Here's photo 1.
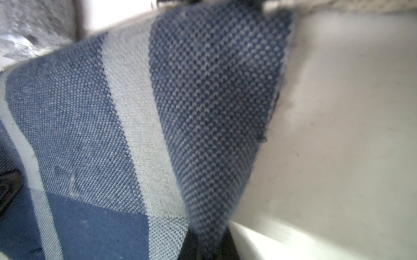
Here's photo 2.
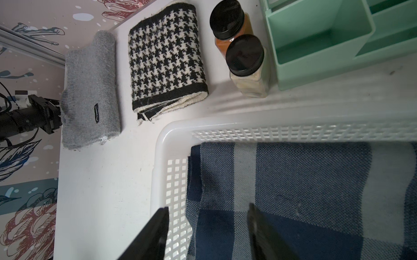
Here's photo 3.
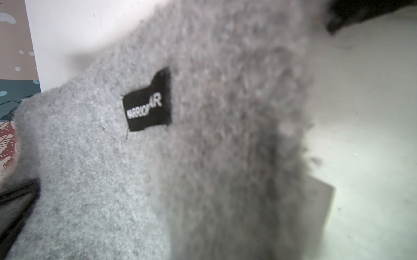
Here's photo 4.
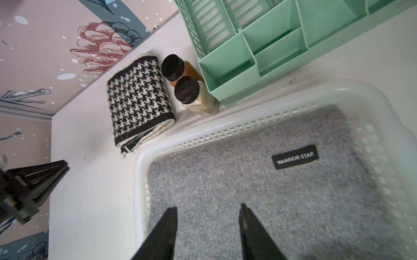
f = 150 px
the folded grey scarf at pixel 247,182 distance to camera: 0.210 m
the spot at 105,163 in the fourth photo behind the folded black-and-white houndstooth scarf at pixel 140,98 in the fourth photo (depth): 0.084 m
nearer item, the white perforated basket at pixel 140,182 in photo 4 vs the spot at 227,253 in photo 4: The spot at 227,253 in photo 4
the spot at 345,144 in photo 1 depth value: 0.064 m
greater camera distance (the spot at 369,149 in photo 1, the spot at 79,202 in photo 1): The spot at 79,202 in photo 1
